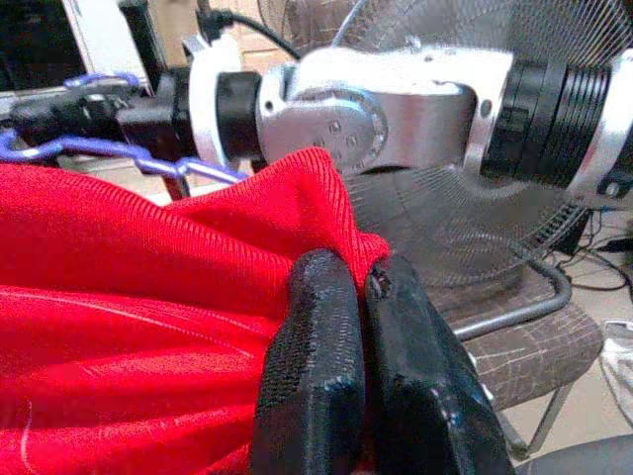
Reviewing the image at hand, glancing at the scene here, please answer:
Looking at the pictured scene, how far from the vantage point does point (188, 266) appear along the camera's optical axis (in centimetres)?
9.8

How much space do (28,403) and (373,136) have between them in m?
0.167

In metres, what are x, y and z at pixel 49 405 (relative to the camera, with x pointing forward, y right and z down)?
(0.103, -0.071, 0.043)

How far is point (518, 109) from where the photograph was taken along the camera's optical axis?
175mm

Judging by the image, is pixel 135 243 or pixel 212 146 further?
pixel 212 146

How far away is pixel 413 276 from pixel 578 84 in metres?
0.148

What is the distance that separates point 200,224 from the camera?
99 mm

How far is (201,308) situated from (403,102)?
134 millimetres

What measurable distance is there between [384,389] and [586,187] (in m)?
0.175

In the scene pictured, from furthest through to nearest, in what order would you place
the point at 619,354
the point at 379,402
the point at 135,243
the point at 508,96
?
the point at 619,354 → the point at 508,96 → the point at 135,243 → the point at 379,402

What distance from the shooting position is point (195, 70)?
0.197 meters

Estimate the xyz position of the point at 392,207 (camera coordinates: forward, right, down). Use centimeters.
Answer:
(55.1, 9.8, -4.4)

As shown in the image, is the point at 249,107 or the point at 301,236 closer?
the point at 301,236

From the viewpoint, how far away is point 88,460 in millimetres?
100

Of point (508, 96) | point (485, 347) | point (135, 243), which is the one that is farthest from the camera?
point (485, 347)

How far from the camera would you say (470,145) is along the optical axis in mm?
195

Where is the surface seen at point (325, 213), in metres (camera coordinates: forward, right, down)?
(0.090, 0.001, -0.006)

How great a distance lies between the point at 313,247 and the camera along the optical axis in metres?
0.094

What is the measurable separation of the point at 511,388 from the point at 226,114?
0.664m

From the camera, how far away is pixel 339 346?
6.2 centimetres

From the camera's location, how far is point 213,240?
0.320ft

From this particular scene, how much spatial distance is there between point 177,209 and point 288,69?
131mm

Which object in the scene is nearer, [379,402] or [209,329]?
[379,402]
